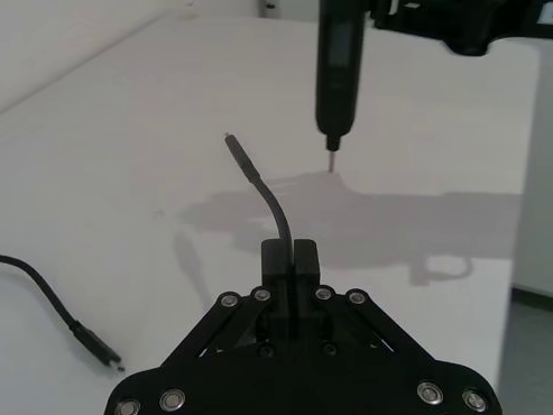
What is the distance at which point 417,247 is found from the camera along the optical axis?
0.964 feet

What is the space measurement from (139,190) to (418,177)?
0.23 m

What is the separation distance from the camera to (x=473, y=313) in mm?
252

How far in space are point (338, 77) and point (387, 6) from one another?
4.6cm

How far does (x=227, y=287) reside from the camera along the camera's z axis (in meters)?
0.28

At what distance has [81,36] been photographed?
1.839ft

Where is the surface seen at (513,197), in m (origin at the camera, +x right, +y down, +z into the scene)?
(0.176, -0.007, 0.327)

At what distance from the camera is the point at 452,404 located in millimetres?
100

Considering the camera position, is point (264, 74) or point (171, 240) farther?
point (264, 74)

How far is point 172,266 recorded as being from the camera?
0.29 metres

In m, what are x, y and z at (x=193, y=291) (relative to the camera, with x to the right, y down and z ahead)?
(-0.052, 0.053, 0.278)

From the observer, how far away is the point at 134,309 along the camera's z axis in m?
0.27

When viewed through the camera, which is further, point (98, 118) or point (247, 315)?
point (98, 118)

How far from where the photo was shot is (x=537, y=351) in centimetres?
98.5

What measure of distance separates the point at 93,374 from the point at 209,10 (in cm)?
73.4

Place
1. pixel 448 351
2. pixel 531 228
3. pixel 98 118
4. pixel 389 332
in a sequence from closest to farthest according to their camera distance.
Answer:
pixel 389 332 < pixel 448 351 < pixel 98 118 < pixel 531 228

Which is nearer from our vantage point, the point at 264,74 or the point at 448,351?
the point at 448,351

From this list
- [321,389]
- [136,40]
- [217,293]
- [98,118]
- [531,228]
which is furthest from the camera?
[531,228]

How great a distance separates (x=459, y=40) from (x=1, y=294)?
0.30m

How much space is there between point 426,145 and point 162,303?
0.846 ft

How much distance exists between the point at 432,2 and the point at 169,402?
0.616ft

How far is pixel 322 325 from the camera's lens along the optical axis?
14.4 centimetres

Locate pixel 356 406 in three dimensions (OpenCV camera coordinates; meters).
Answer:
(0.018, 0.045, 0.100)
